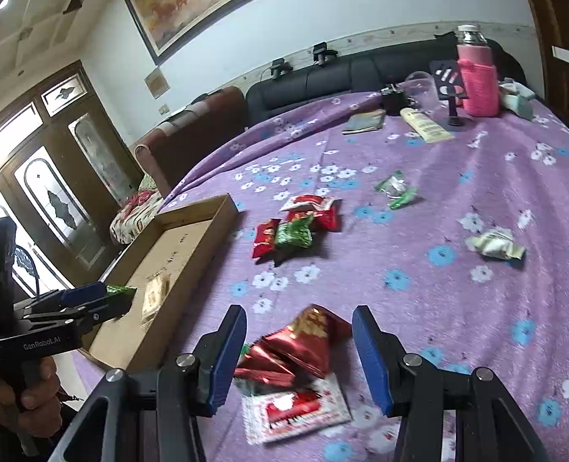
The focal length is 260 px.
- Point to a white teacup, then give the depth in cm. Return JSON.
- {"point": null, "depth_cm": null}
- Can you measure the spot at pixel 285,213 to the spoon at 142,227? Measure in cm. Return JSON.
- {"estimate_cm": null}
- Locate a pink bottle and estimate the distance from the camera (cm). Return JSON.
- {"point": [479, 76], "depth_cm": 29.0}
